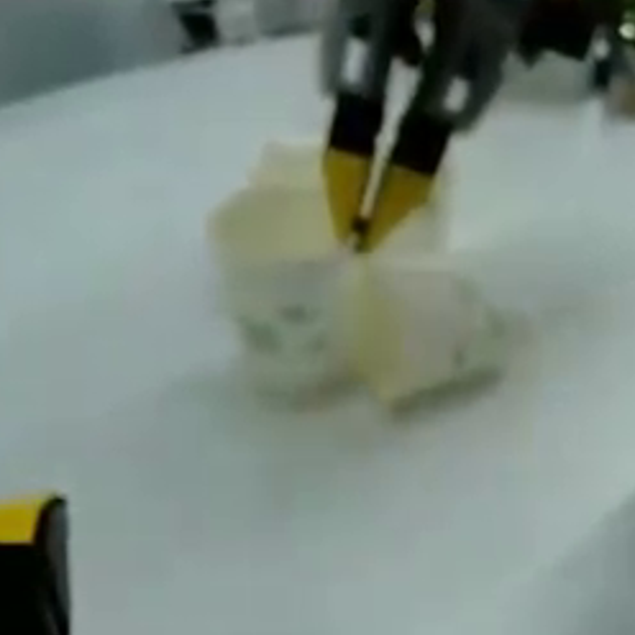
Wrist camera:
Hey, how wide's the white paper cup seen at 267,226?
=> 5.3 centimetres
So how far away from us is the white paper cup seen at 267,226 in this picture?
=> 27.4 centimetres
